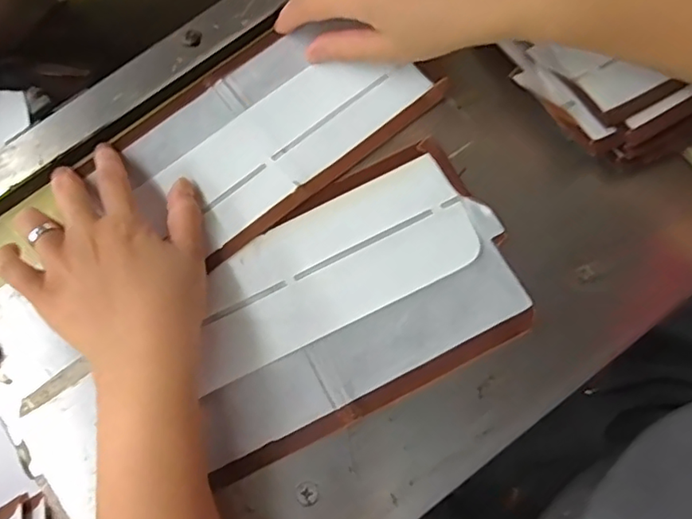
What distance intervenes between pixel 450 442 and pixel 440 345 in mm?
51

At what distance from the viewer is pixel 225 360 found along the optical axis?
30.9 centimetres

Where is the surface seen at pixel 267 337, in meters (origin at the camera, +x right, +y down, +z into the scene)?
(-0.044, 0.044, 0.314)

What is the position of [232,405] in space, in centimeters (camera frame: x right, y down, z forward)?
(-6.3, 8.0, 30.3)

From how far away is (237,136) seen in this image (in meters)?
0.34

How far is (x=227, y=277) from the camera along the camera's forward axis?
1.048 feet

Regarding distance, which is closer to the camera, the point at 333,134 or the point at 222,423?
the point at 222,423

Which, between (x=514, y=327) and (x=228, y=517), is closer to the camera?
(x=228, y=517)

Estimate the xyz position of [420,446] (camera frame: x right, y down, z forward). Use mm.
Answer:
(38, 98, 306)

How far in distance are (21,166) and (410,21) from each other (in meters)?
0.24

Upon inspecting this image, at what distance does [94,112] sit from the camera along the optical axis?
1.112 ft

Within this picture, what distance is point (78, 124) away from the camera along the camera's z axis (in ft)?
1.10

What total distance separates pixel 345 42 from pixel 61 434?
0.28 metres

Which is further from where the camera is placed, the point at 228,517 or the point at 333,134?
the point at 333,134

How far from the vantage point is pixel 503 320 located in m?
0.33

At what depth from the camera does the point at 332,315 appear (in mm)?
318

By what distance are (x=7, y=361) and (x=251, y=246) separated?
157mm

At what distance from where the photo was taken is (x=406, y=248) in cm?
33.3

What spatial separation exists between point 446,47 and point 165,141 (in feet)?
0.57

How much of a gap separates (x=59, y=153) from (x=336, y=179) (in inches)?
6.69

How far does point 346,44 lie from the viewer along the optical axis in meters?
0.34
